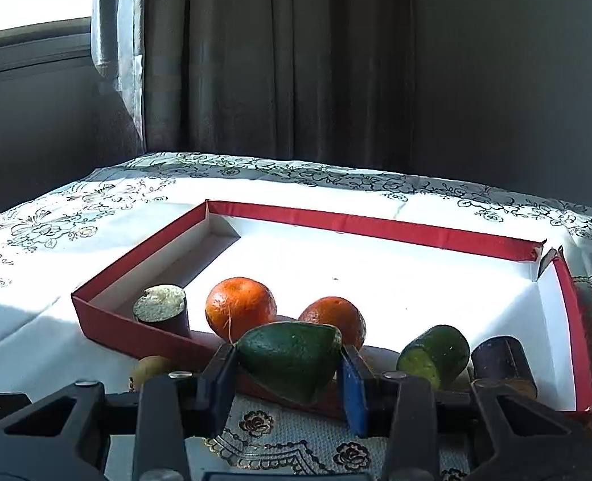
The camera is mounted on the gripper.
If you stretched a string from the cut dark stub at pixel (162, 309) straight to the red tray at pixel (109, 324), how long would it be? Answer: The cut dark stub at pixel (162, 309) and the red tray at pixel (109, 324) are 3.7 cm apart.
If you stretched a string from the curtain at pixel (267, 16) straight to the point at (447, 283), how long would it be? Answer: The curtain at pixel (267, 16) and the point at (447, 283) are 76.2 cm apart.
If you stretched a string from the point at (269, 250) straight to the point at (549, 283), how long would it be? Answer: The point at (269, 250) and the point at (549, 283) are 24.3 cm apart.
